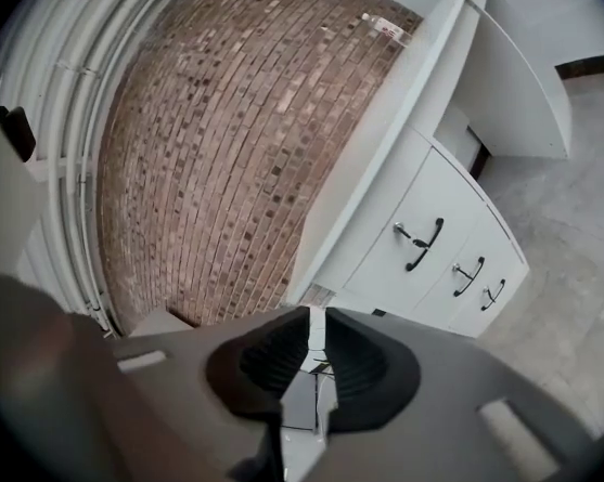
Question: Could you figure out which of the point at (316,314) and the point at (433,235) is farther away? Use a full sentence.
Answer: Out of the point at (316,314) and the point at (433,235), the one further from the camera is the point at (316,314).

Question: Camera distance of the point at (315,118)? Use a full sentence.
Answer: The point at (315,118) appears at a camera distance of 66.0 cm.

Question: What's the distance from my viewpoint to the desk at (403,113)? Use a full sentence.
Answer: The distance from the camera to the desk at (403,113) is 14.0 cm.

Question: camera to the point at (337,228) distance pls
Use a full sentence.
Answer: Measured from the camera, the point at (337,228) is 20.0 cm away.

Question: Is it the point at (310,365) or the point at (208,204) that's farther from the camera? Use a full sentence.
Answer: Of the point at (310,365) and the point at (208,204), the one farther from the camera is the point at (310,365).

Question: Please estimate how far the desk at (403,113) lies from the point at (208,204). Use a full sentence.
Answer: A straight line from the desk at (403,113) to the point at (208,204) would be 97.7 cm long.

Question: distance the point at (433,235) and the point at (310,365)
Use a full sentence.
Answer: The segment joining the point at (433,235) and the point at (310,365) has a length of 154.1 cm.

Question: Find the depth of the point at (181,272). Use a full sentence.
Answer: The camera is separated from the point at (181,272) by 107.2 cm.

